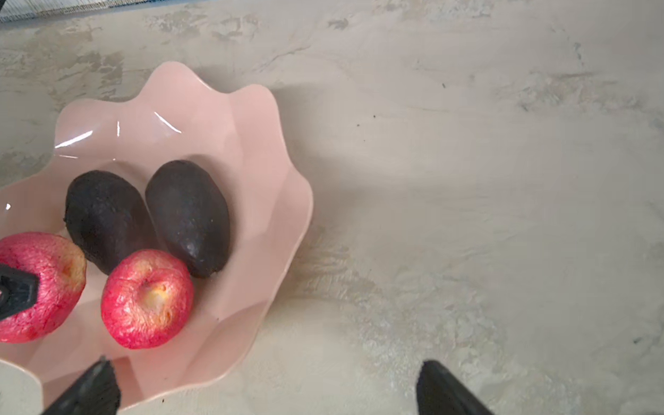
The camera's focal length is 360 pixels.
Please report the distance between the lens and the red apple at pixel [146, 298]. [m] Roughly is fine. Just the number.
0.21
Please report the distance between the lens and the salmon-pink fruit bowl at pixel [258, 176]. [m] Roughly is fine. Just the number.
0.28
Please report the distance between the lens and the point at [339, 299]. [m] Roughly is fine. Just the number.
0.27
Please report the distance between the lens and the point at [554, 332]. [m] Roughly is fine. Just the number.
0.26
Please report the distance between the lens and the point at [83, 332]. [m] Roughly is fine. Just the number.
0.23
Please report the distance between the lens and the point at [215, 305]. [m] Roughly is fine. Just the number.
0.25
